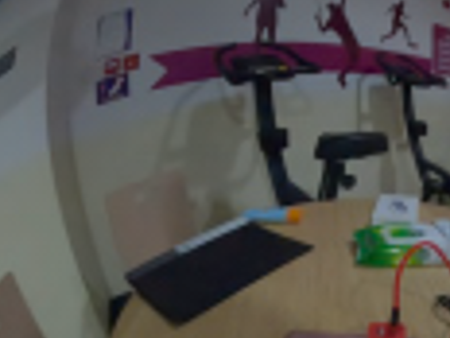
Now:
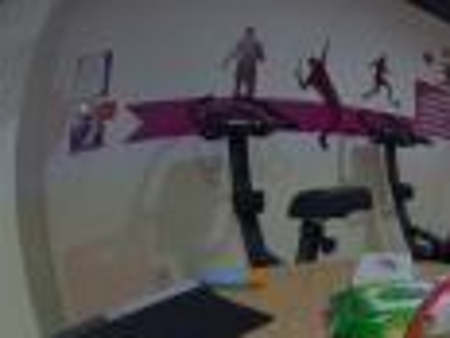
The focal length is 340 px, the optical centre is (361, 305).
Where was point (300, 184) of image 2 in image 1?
[322, 125]
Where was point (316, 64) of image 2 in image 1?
[335, 9]
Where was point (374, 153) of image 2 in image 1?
[391, 91]
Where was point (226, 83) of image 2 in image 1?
[249, 29]
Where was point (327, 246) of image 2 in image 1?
[347, 181]
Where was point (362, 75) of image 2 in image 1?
[381, 19]
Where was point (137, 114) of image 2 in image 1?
[161, 63]
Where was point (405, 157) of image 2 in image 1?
[420, 97]
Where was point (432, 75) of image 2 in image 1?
out of view
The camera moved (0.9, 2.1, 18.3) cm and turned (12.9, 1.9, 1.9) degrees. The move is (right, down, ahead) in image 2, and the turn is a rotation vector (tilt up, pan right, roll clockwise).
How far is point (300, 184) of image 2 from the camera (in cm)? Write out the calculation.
In image 1: (322, 125)
Lens distortion: too large to triangulate
Depth by eye ~ 208.3 cm
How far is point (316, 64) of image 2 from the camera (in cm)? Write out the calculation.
In image 1: (335, 9)
Lens distortion: too large to triangulate
Depth by eye ~ 186.8 cm
